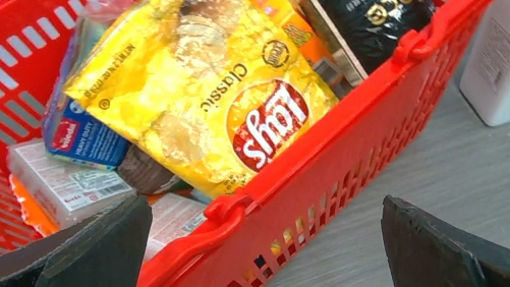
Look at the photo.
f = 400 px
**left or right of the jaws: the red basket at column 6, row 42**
left

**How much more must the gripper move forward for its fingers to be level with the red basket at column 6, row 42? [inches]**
9.0in

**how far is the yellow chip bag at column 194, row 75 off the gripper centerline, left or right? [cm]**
6.3cm to the left

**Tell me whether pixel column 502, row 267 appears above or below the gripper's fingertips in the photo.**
below

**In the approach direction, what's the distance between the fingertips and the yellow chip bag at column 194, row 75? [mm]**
194mm

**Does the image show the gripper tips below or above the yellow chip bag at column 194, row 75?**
below

